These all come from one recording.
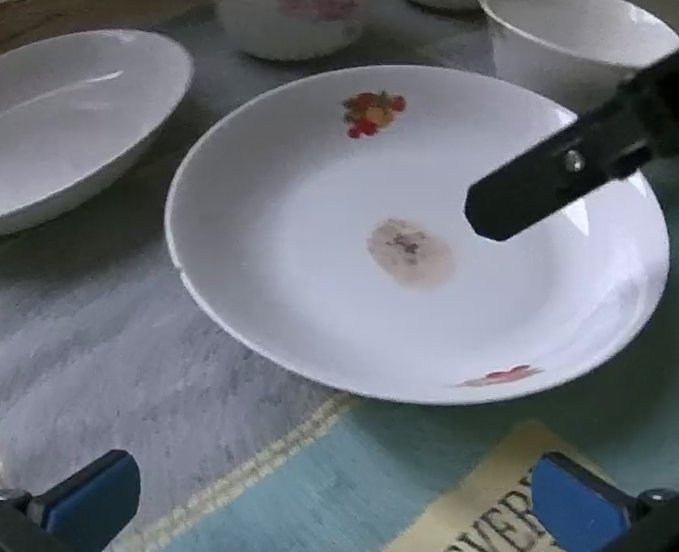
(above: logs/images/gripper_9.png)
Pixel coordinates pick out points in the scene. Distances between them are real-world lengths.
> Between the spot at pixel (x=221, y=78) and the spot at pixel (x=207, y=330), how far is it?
About 18.4 centimetres.
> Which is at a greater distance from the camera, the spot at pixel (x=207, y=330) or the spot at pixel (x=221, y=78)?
The spot at pixel (x=221, y=78).
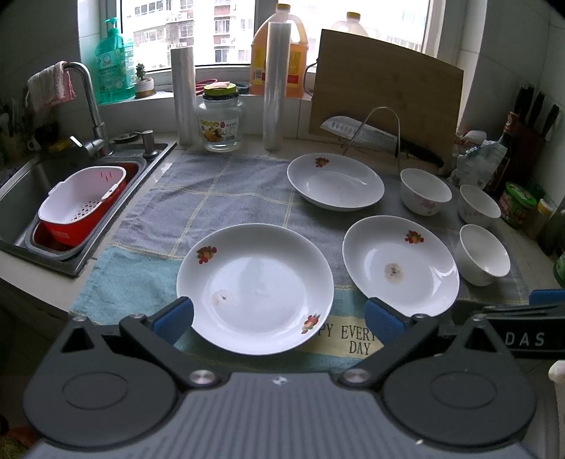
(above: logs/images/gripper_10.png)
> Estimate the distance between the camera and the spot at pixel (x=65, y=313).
About 26.6 centimetres.
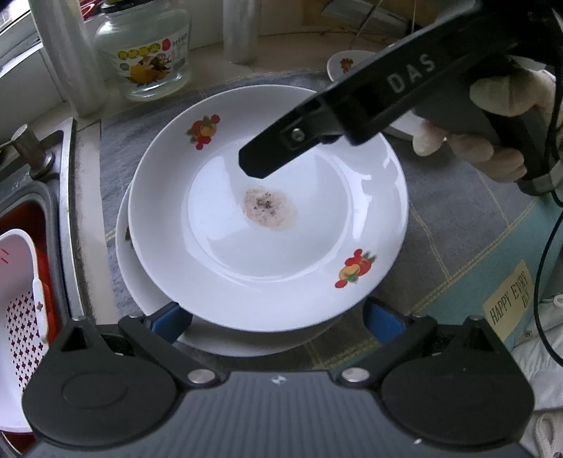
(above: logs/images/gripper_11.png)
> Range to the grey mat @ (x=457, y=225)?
About 21.4 centimetres.
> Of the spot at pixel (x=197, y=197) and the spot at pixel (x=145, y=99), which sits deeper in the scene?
The spot at pixel (x=145, y=99).
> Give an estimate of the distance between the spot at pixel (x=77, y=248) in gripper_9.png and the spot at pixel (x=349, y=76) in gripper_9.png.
About 14.0 centimetres.
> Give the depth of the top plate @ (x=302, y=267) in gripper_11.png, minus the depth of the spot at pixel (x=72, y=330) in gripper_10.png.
8.8 centimetres.
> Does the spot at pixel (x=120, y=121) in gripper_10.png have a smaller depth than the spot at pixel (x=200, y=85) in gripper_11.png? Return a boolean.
False
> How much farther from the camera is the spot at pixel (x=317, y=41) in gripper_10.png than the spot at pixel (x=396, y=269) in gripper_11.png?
33.1 centimetres.
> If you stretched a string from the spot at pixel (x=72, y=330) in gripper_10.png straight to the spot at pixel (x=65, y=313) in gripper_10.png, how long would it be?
About 31.3 centimetres.
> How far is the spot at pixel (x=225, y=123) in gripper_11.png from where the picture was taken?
About 18.2 centimetres.
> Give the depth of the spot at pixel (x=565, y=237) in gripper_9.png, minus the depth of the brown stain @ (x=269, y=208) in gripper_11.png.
5.4 centimetres.
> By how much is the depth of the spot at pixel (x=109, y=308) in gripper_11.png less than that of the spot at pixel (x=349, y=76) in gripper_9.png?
10.9 centimetres.
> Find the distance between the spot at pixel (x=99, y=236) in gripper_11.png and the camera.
About 17.8 centimetres.
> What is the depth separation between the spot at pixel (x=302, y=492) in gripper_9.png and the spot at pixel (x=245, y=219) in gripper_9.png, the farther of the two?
About 5.9 centimetres.
